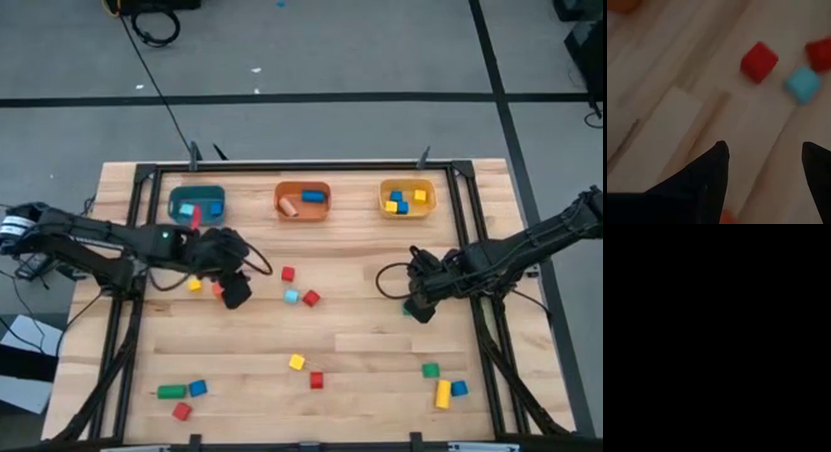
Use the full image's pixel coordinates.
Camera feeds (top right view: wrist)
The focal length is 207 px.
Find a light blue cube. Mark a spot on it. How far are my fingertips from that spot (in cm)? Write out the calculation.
Where the fingertips would meet: at (768, 153), depth ~ 11.0 cm
Light blue cube: at (802, 84), depth ~ 23.8 cm
Ahead = object depth - fingertip depth = 23.8 - 11.0 = 12.8 cm
Right of the fingertips ~ 5.1 cm
Down from the fingertips ~ -5.7 cm
Distance = sqrt(ahead**2 + right**2 + down**2) = sqrt(12.8**2 + 5.1**2 + (-5.7)**2) = 14.9 cm
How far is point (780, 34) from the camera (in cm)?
26.6
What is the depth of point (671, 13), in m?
0.25
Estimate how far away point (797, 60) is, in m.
0.26
